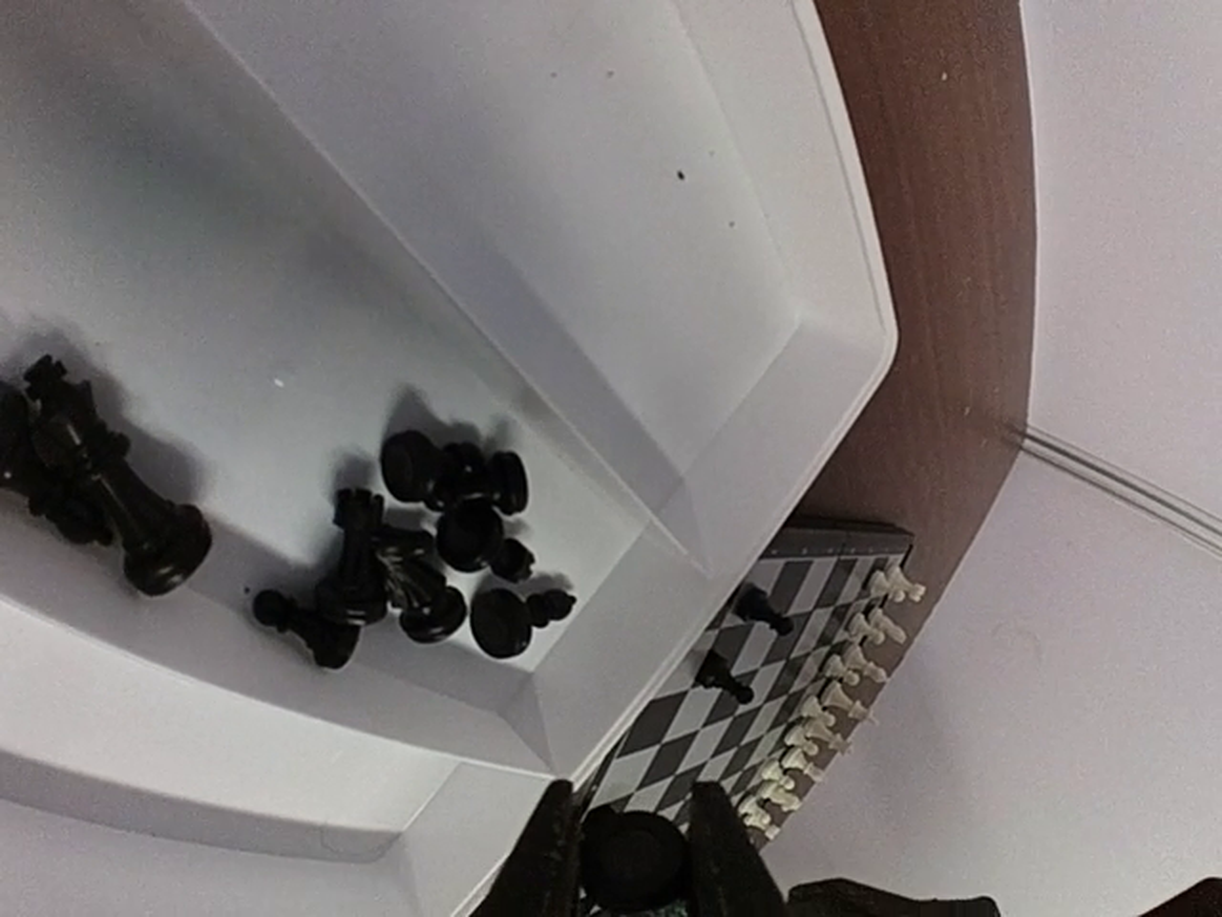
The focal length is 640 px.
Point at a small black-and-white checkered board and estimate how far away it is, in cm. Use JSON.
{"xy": [694, 734], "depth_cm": 29.7}
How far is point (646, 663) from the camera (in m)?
0.194
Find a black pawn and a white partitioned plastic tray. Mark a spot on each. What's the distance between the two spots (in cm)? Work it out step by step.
Black pawn: pixel (715, 673), depth ≈ 26.8 cm
White partitioned plastic tray: pixel (566, 234), depth ≈ 14.4 cm
Difference across the image ≈ 15.0 cm
Depth difference = 26.8 − 14.4 = 12.4 cm
Straight-line distance = √(difference across the image² + depth difference²) = √(15.0² + 12.4²) = 19.5 cm
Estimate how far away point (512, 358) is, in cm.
15.0
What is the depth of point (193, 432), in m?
0.104
